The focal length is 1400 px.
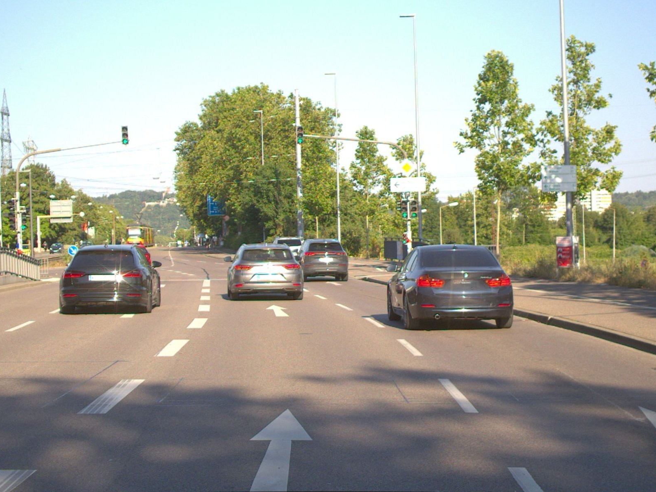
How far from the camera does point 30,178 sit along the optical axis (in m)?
61.3

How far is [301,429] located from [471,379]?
4.27 m

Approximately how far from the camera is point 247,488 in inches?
346

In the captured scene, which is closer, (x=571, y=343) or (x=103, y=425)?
(x=103, y=425)

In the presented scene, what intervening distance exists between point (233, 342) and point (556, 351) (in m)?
4.89

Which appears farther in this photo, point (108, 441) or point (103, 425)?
point (103, 425)

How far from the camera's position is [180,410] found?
41.4 feet

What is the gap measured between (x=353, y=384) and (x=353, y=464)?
5.11m

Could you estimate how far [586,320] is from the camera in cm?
2339

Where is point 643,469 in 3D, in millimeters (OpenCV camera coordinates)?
(2116, 1485, 9436)

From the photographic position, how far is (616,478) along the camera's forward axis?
9.10 metres

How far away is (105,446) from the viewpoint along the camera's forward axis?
10541 mm

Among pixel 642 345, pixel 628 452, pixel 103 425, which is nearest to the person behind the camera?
pixel 628 452

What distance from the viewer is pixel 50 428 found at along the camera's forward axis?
11.4m

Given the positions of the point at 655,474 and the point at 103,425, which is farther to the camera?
the point at 103,425

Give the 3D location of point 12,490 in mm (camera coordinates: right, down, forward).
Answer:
(-1957, 1509, 8699)

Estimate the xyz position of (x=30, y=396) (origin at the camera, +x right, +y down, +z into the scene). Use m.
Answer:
(-2.94, 1.48, 13.85)

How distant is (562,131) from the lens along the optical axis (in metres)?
44.3

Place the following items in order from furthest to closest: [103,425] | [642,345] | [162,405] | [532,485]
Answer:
[642,345] > [162,405] > [103,425] > [532,485]

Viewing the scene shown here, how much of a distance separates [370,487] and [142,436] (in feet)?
9.26

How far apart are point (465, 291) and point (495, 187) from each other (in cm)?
3482

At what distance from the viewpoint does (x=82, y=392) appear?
14158 mm

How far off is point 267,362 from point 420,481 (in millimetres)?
8512
